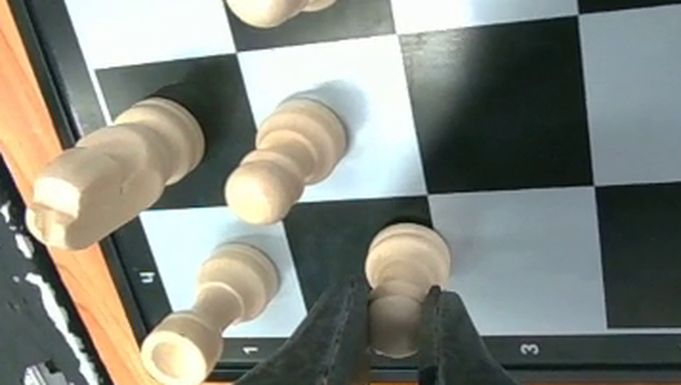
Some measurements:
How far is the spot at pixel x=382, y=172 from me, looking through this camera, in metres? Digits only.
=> 0.158
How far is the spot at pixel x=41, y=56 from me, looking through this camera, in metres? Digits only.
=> 0.170
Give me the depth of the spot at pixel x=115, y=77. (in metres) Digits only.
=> 0.168
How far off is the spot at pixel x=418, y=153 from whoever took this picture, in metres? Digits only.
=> 0.154
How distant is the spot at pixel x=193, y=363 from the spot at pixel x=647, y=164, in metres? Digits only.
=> 0.089
